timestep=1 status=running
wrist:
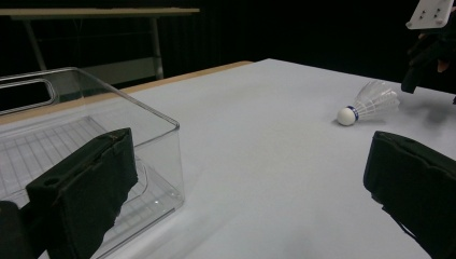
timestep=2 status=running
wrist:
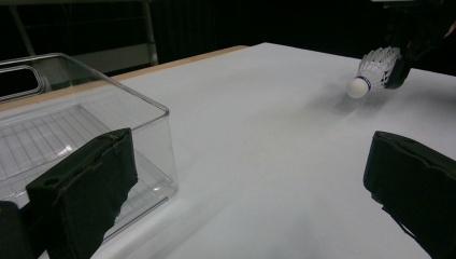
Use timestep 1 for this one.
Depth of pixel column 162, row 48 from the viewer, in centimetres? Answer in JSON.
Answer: {"estimate_cm": 189.2}
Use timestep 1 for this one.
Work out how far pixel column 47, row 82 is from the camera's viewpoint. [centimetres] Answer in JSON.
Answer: {"estimate_cm": 32.1}
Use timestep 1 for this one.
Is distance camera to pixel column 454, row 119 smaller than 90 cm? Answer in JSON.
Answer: {"estimate": true}
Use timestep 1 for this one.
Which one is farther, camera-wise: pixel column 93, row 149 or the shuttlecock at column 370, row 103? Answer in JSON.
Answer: {"estimate": "shuttlecock at column 370, row 103"}
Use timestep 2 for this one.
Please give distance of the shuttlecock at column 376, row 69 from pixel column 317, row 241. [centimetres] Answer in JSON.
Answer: {"estimate_cm": 25.2}
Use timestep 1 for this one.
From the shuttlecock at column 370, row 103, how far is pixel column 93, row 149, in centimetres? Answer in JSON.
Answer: {"estimate_cm": 38.1}
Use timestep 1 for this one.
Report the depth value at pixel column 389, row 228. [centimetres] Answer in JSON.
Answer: {"estimate_cm": 19.4}
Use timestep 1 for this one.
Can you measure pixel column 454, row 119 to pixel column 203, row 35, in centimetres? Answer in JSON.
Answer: {"estimate_cm": 190.8}
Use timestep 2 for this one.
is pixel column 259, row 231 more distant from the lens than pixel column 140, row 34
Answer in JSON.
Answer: {"estimate": false}
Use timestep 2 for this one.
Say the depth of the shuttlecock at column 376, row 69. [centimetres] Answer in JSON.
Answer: {"estimate_cm": 30.9}
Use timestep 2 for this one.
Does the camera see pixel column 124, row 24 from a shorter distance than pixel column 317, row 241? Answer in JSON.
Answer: {"estimate": false}
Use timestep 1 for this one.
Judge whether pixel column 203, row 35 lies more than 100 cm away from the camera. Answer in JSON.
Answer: {"estimate": true}
